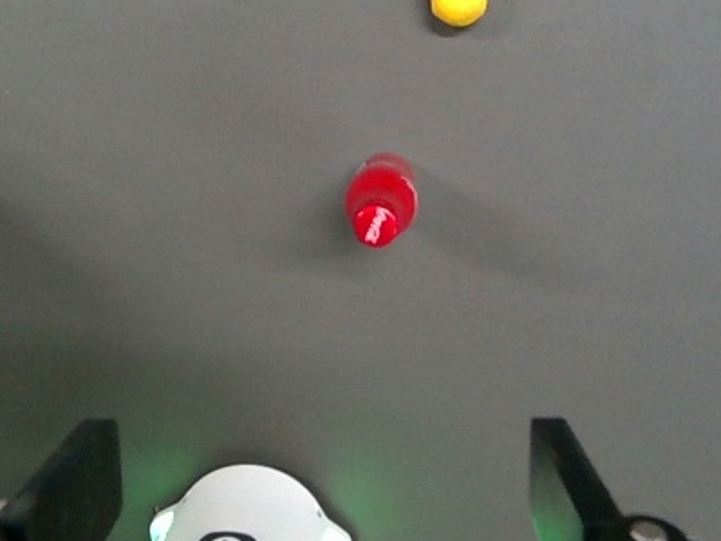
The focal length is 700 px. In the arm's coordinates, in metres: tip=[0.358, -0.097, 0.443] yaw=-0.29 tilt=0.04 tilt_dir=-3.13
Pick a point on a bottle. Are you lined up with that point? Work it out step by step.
Bottle: pixel (382, 190)
Spot straight below the gripper: (366, 216)
Gap right in the image ≈ 0.008 m
Gap up in the image ≈ 0.011 m
Image right, in the arm's axes = (cos(yaw), sin(yaw)) = (cos(-0.29), sin(-0.29)) = (0.958, -0.286)
Image up, in the arm's axes = (-sin(yaw), cos(yaw)) = (0.286, 0.958)
Move = gap right × image right + gap up × image up = 0.008 × (0.958, -0.286) + 0.011 × (0.286, 0.958) = (0.011, 0.008) m
New position = tip + move = (0.358, -0.097) + (0.011, 0.008) = (0.369, -0.089) m
Length of the move = √(0.011² + 0.008²) = 0.014 m
Lined up (within 0.02 m)? 0.014 < 0.02, so yes
